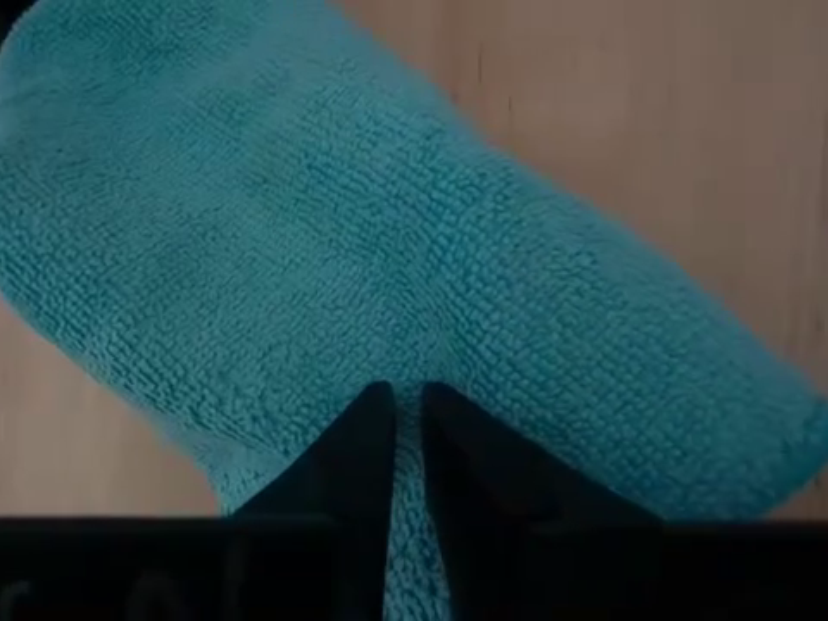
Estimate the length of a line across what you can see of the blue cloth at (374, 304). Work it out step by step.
Actual span: about 9.4 cm
Opposite edges: (224, 504), (492, 148)
Apparent span = sqrt((492 - 224)^2 + (504 - 148)^2) = 446 px
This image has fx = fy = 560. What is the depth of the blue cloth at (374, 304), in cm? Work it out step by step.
Distance from the camera = focal length * actual span / apparent span = 560 * 9.4 / 446 = 11.8 cm
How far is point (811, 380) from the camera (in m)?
0.105
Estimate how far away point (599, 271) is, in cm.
10.2
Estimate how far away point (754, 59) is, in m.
0.114
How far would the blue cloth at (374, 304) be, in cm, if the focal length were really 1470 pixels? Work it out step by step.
Distance from the camera = focal length * actual span / apparent span = 1470 * 9.4 / 446 = 31.0 cm
